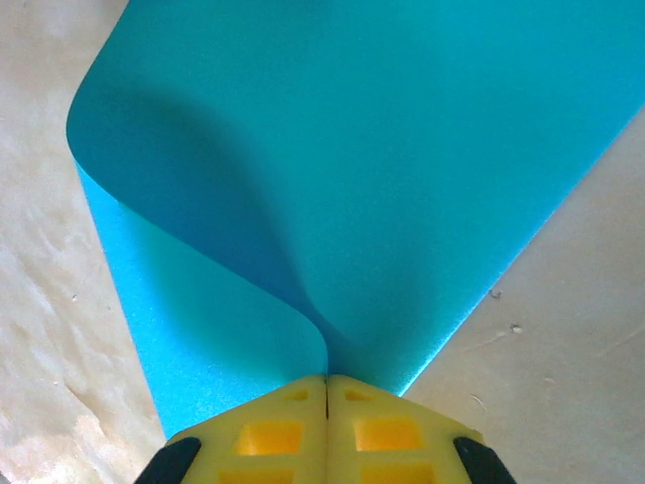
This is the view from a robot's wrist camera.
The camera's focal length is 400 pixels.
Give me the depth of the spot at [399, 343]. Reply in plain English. 0.083 m or so.
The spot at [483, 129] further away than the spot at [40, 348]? nope
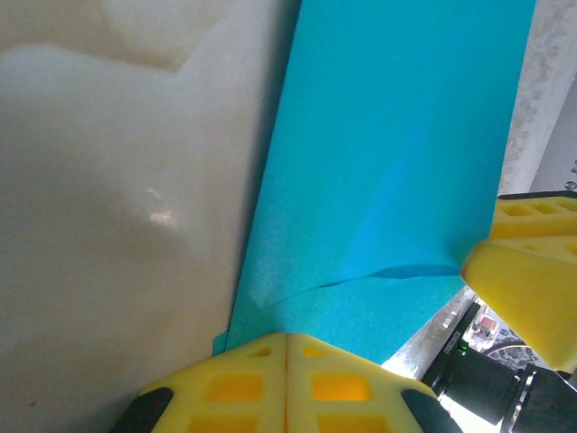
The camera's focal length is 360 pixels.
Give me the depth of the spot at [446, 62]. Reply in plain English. 0.096 m or so.
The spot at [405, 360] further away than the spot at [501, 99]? yep
